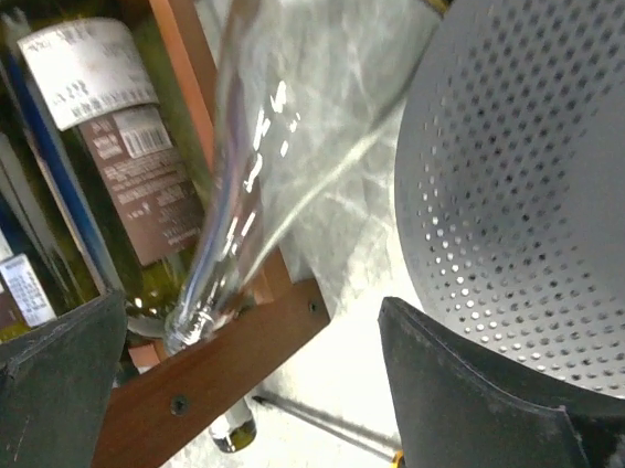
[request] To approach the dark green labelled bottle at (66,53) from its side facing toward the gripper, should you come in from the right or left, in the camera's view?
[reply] Right.
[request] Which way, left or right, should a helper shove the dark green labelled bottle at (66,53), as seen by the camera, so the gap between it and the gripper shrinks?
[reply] Right.
